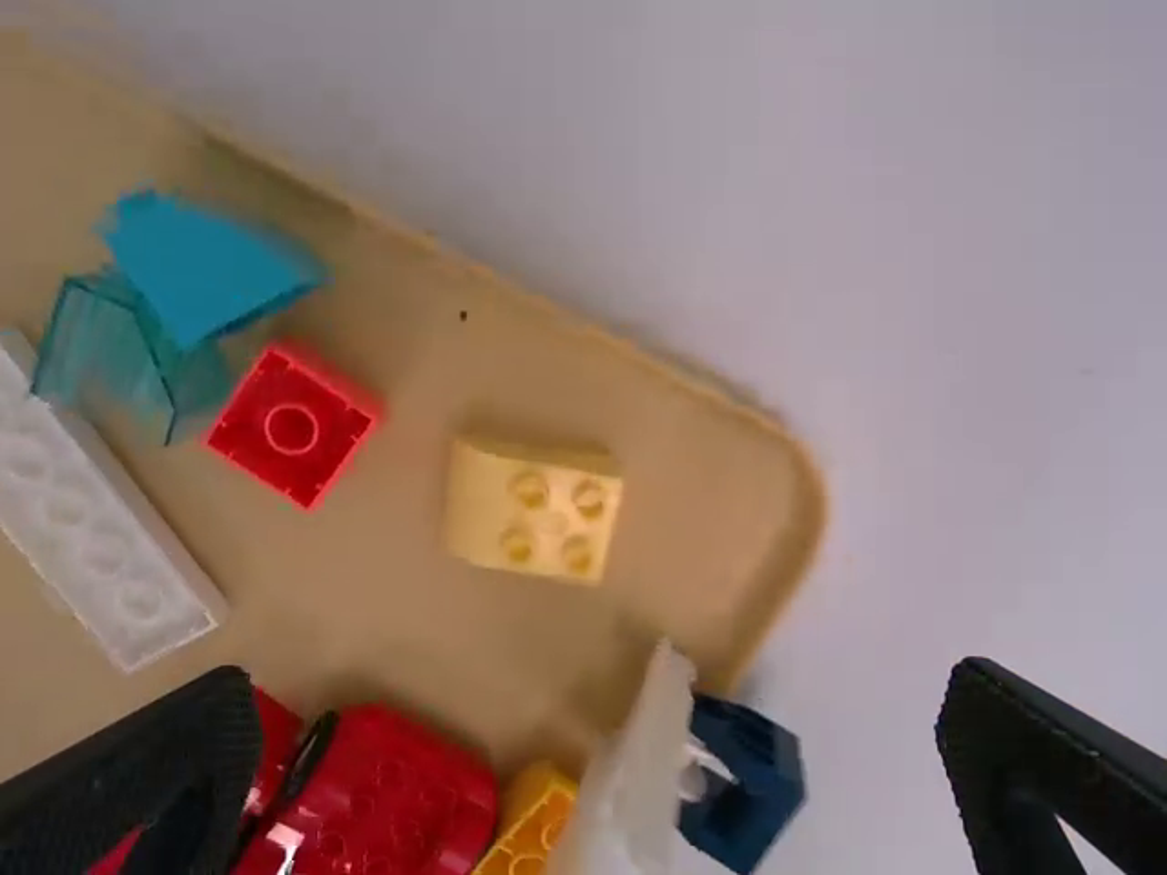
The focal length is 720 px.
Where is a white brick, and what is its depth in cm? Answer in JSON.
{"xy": [101, 529], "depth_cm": 19.7}
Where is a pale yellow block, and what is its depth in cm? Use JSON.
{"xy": [533, 513], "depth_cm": 19.8}
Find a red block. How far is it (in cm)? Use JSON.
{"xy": [296, 425], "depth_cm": 18.4}
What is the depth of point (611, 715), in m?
0.238
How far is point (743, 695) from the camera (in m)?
0.242
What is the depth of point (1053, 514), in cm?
23.3
